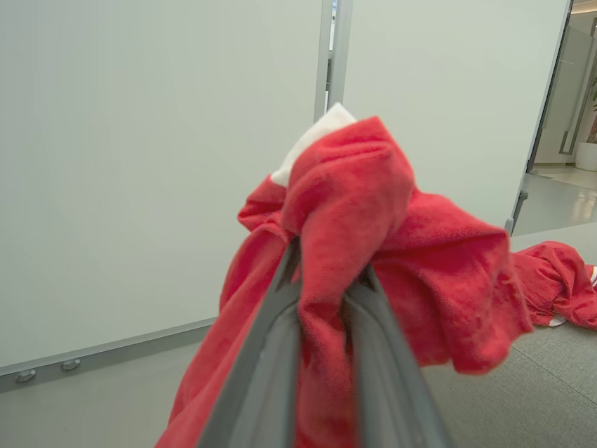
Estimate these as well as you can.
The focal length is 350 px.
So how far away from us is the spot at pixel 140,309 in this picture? Maybe 32 in.
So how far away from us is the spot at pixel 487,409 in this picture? Maybe 18 in.
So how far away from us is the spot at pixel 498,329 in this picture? Maybe 4 in.
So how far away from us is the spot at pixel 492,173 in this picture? Maybe 50 in.
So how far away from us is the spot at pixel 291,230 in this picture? Maybe 4 in.
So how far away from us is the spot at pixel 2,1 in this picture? Maybe 21 in.
